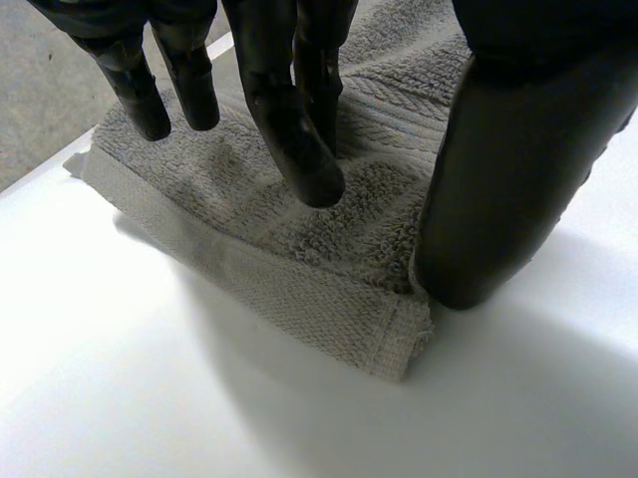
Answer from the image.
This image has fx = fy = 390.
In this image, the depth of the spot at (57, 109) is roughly 55.9 centimetres.
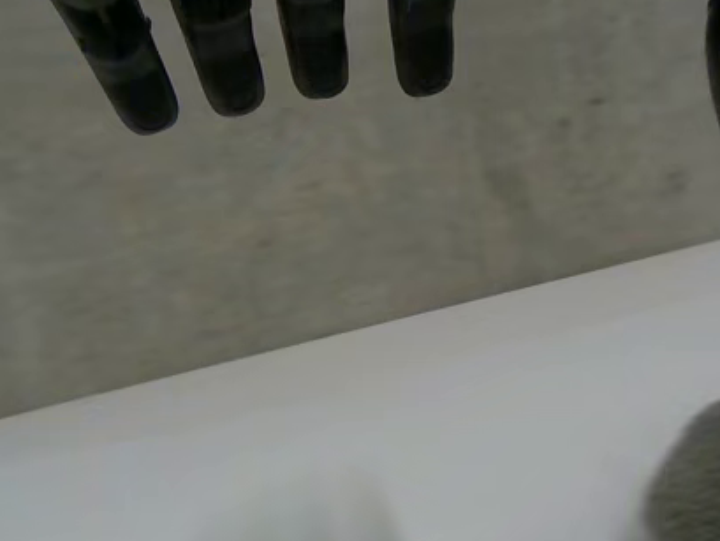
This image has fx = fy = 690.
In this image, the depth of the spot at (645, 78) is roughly 67.3 centimetres.
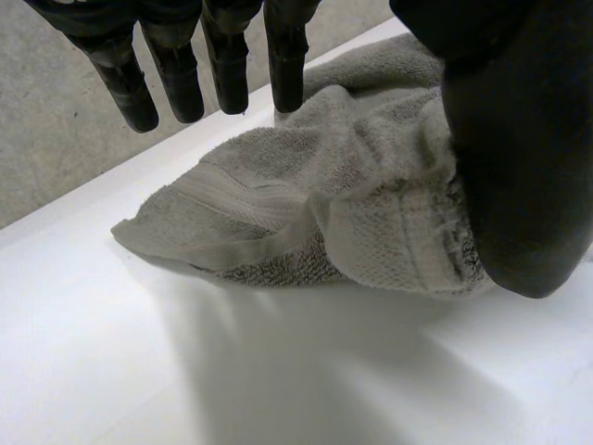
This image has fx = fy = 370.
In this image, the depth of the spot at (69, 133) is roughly 58.3 centimetres.
